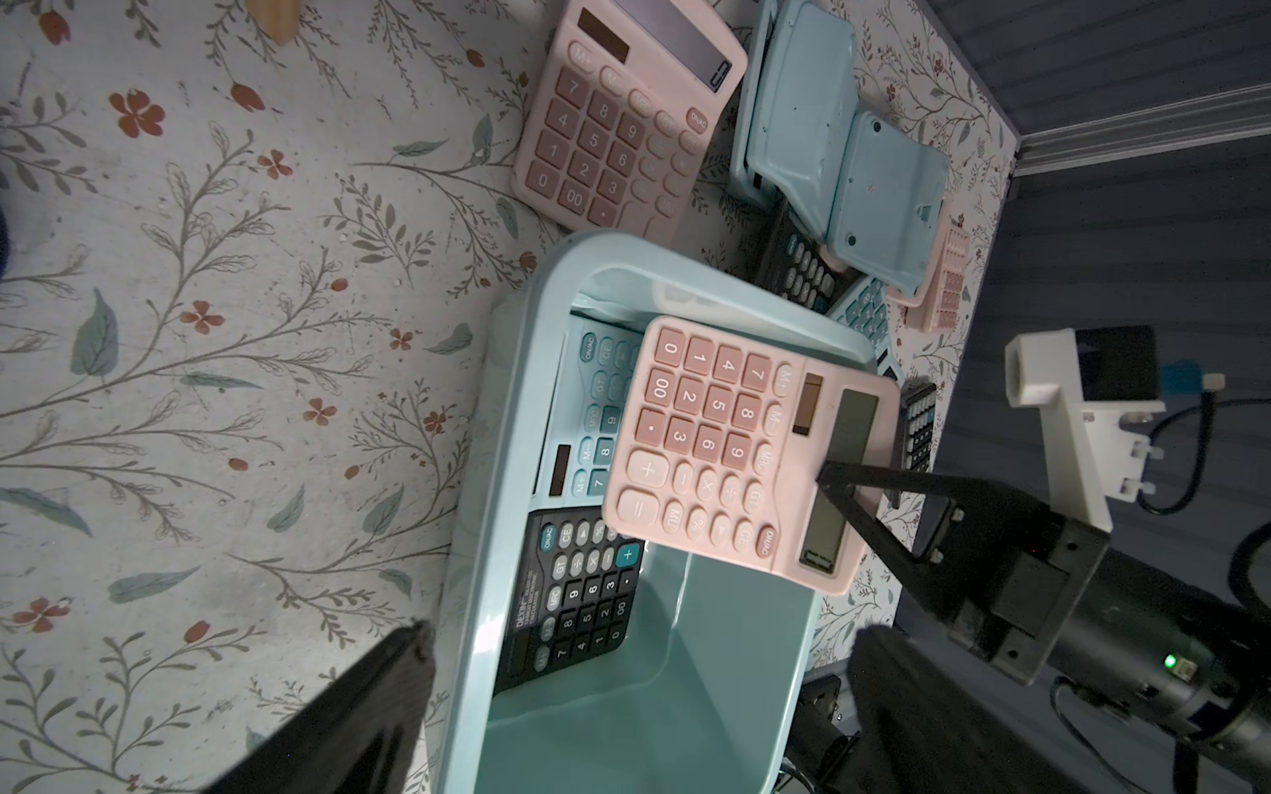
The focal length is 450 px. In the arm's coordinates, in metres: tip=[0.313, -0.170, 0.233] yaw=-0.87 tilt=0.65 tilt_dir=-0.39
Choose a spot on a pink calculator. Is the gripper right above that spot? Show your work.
Pink calculator: at (716, 441)
Going straight down, the gripper lands at: (519, 519)
Gap right in the image: about 0.120 m
Gap up in the image: about 0.000 m
Image right, in the arm's axes = (cos(yaw), sin(yaw)) = (cos(-0.87), sin(-0.87)) = (0.645, -0.764)
Image up, in the arm's axes = (-sin(yaw), cos(yaw)) = (0.764, 0.645)
Move = gap right * image right + gap up * image up = 0.120 * (0.645, -0.764) + 0.000 * (0.764, 0.645) = (0.077, -0.092) m
Goal = tip + move = (0.313, -0.170) + (0.077, -0.092) = (0.390, -0.262) m
Length of the move = sqrt(0.077^2 + (-0.092)^2) = 0.120 m
Lined up (within 0.02 m)? 0.120 >= 0.02, so no
